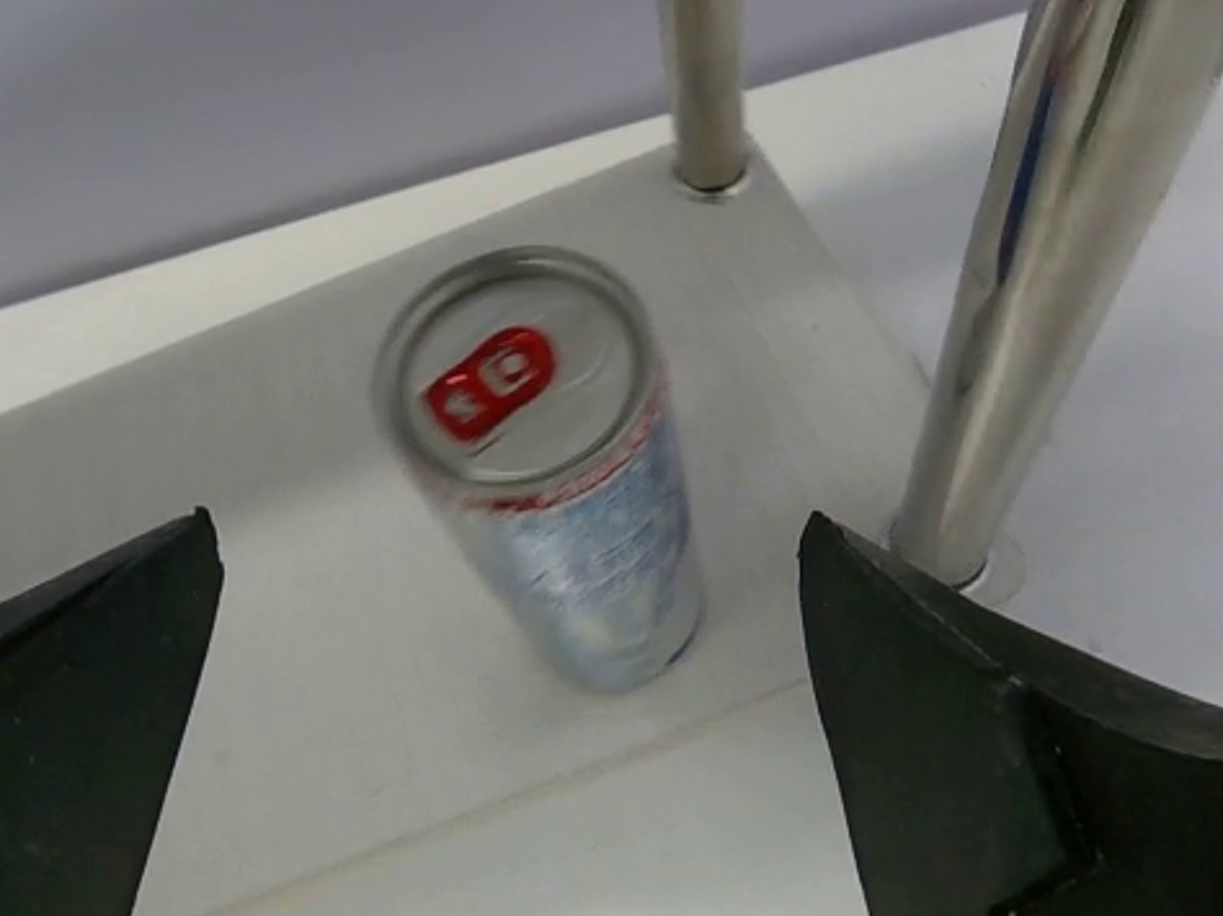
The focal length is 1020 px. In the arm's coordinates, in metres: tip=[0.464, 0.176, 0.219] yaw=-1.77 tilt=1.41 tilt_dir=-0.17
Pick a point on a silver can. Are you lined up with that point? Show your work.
Silver can: pixel (522, 393)
Spot straight below the gripper: (641, 753)
Gap right in the image: about 0.001 m
Gap up in the image: about 0.032 m
Image right, in the arm's axes = (cos(yaw), sin(yaw)) = (cos(-1.77), sin(-1.77)) = (-0.198, -0.980)
Image up, in the arm's axes = (-sin(yaw), cos(yaw)) = (0.980, -0.198)
Move = gap right * image right + gap up * image up = 0.001 * (-0.198, -0.980) + 0.032 * (0.980, -0.198) = (0.031, -0.007) m
Target = tip + move = (0.464, 0.176) + (0.031, -0.007) = (0.495, 0.169) m
Distance to move = sqrt(0.031^2 + (-0.007)^2) = 0.032 m
Lined up (within 0.02 m)? 0.032 >= 0.02, so no
